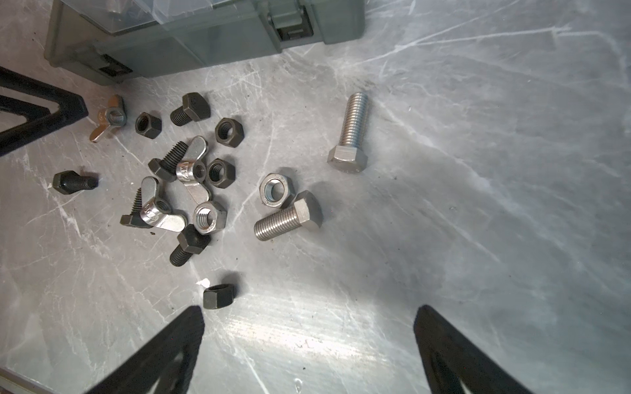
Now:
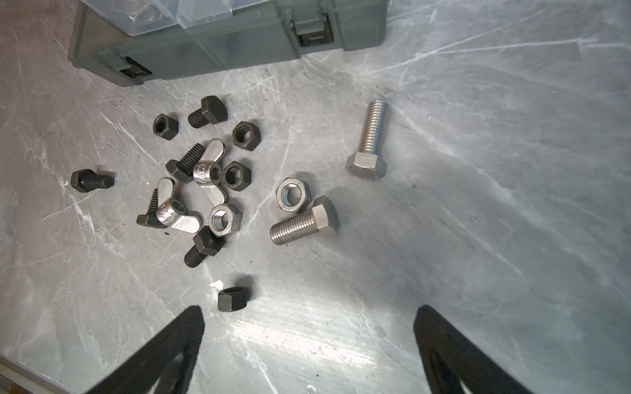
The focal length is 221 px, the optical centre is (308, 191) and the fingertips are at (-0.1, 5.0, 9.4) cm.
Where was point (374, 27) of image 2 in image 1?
[353, 19]
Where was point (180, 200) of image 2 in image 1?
[165, 199]
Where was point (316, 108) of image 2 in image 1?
[298, 103]
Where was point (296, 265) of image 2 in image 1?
[281, 260]
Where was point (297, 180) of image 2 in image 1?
[280, 175]
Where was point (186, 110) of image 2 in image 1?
[169, 107]
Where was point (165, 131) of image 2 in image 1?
[148, 129]
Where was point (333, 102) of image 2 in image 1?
[315, 96]
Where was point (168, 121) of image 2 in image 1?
[150, 120]
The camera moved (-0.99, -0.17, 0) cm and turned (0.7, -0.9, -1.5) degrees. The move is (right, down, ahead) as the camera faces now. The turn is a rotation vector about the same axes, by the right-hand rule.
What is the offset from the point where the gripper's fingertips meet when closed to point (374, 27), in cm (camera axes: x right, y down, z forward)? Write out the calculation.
Same point in image 1: (353, 19)
Lens distortion: small, but non-square pixels can throw off triangulation
Estimated depth ≈ 15.3 cm
Right of the camera ≈ 4.6 cm
Down from the camera ≈ -10.6 cm
Offset = (right, down, depth) - fingertips = (4.6, -10.6, 15.3) - (-0.1, 5.0, 9.4) = (4.7, -15.6, 5.9) cm
Would closing now pinch that exact spot? no
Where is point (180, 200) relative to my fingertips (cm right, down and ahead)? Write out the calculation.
Same point in image 1: (165, 199)
Lens distortion: small
With the camera's turn undone = (165, 199) rotated by (-0.7, 0.9, 1.5) degrees = (170, 198)
Shift in x = 170 - 180 = -10 px
Pixels from centre = 170 - 308 = -138 px
Depth = (focal length * move right - pixels from centre * move ahead) / shift = (221 * (-0.99) - (-138) * 0) / (-10) = (-218.79 - 0) / (-10) = -218.79 / (-10) = 21.9 cm
Right of the camera = (x - centre x) * depth / focal length = (180 - 308) * 21.9 / 221 = -12.7 cm
Down from the camera = (y - centre y) * depth / focal length = (200 - 191) * 21.9 / 221 = 0.9 cm
Offset = (right, down, depth) - fingertips = (-12.7, 0.9, 21.9) - (-0.1, 5.0, 9.4) = (-12.6, -4.1, 12.5) cm
Would closing now pinch that exact spot? no
